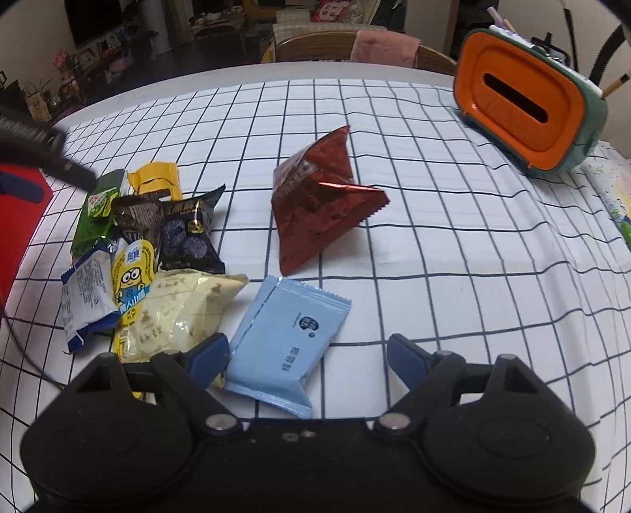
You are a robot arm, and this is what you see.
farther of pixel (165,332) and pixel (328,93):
Pixel (328,93)
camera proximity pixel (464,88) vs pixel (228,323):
Pixel (228,323)
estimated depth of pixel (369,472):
4 centimetres
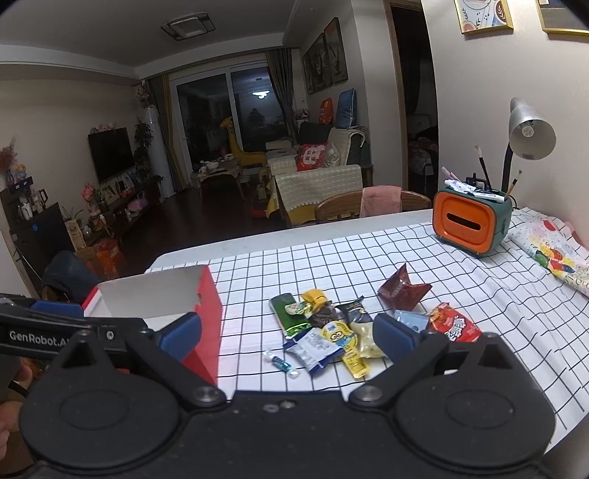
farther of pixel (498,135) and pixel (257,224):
Pixel (257,224)
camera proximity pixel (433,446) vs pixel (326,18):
Pixel (433,446)
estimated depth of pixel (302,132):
422 centimetres
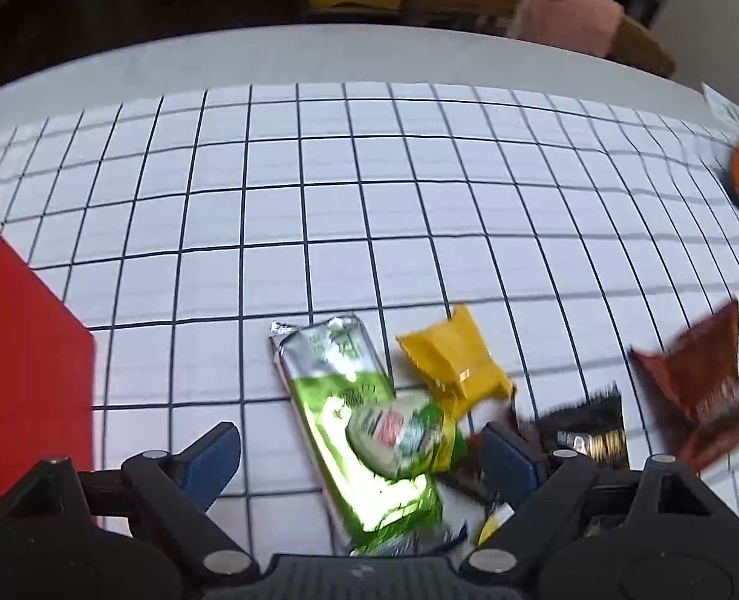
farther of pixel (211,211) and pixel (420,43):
Pixel (420,43)
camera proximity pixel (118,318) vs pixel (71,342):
Pixel (71,342)
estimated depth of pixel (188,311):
24 centimetres
